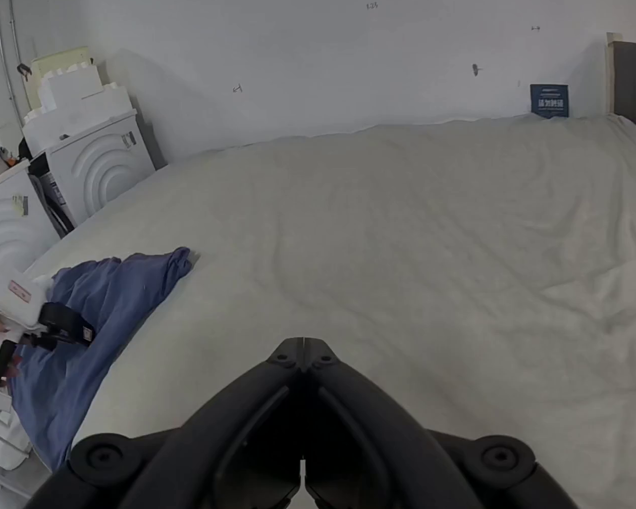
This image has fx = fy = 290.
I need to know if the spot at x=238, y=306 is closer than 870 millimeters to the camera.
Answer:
Yes.
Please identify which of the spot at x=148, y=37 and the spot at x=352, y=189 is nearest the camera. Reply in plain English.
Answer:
The spot at x=352, y=189 is closer.
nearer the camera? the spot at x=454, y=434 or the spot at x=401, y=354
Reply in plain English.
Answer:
The spot at x=454, y=434 is closest.
